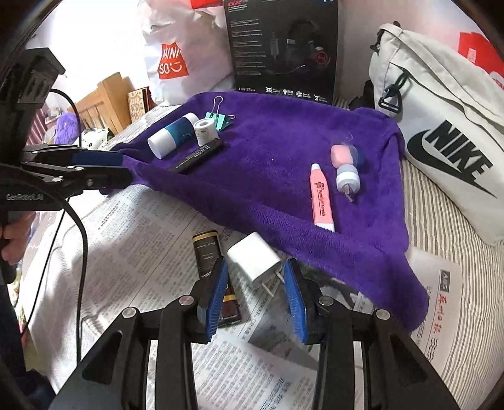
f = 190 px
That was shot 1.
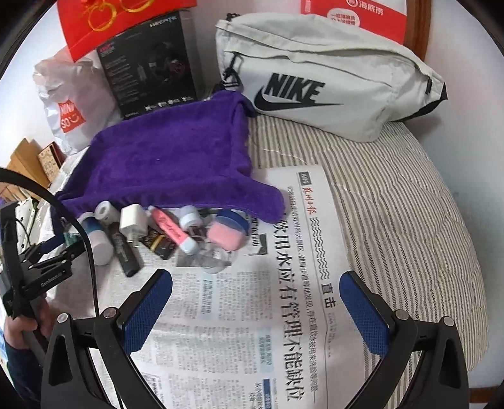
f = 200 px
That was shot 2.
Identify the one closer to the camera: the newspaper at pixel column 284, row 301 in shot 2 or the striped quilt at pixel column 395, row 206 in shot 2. newspaper
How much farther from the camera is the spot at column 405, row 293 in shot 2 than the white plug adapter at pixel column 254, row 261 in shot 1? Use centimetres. 2.2
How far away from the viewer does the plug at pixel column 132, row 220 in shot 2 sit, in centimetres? 18.1
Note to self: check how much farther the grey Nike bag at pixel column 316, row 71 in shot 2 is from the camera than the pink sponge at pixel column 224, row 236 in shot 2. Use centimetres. 3.8
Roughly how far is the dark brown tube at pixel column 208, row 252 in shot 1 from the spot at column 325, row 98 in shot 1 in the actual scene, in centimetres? 32.7
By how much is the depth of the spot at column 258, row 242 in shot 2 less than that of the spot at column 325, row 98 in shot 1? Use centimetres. 9.7
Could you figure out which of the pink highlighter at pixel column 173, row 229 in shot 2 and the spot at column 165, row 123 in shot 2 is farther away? spot at column 165, row 123 in shot 2
